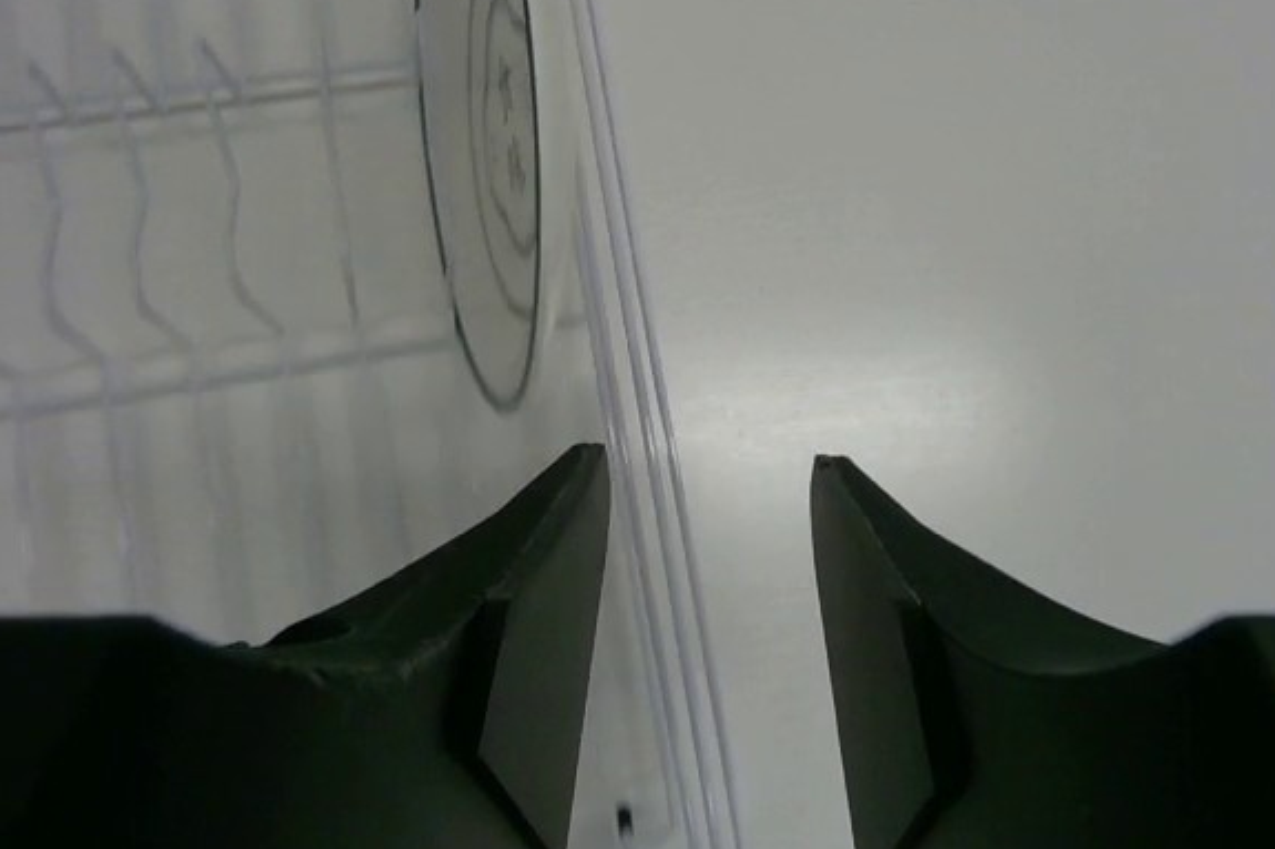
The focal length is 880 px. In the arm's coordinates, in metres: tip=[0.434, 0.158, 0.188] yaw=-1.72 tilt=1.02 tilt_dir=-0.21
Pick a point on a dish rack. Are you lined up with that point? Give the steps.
Dish rack: at (242, 417)
Spot straight below the gripper: (661, 484)
Gap right in the image ≈ -0.158 m
Gap up in the image ≈ 0.025 m
Image right, in the arm's axes = (cos(yaw), sin(yaw)) = (cos(-1.72), sin(-1.72)) = (-0.149, -0.989)
Image up, in the arm's axes = (-sin(yaw), cos(yaw)) = (0.989, -0.149)
Move = gap right × image right + gap up × image up = -0.158 × (-0.149, -0.989) + 0.025 × (0.989, -0.149) = (0.048, 0.153) m
Target = tip + move = (0.434, 0.158) + (0.048, 0.153) = (0.482, 0.311) m
Distance to move = √(0.048² + 0.153²) = 0.160 m
Lined up (within 0.02 m)? 0.160 ≥ 0.02, so no
